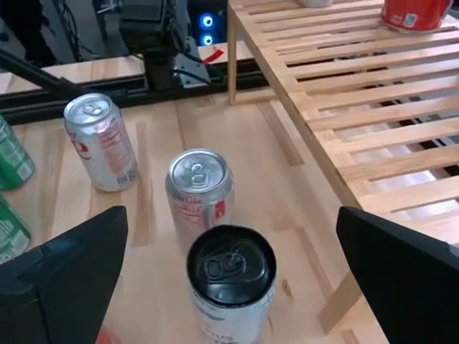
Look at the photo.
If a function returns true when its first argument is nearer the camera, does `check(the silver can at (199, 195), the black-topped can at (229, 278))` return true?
no

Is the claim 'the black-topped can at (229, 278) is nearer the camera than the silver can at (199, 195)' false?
no

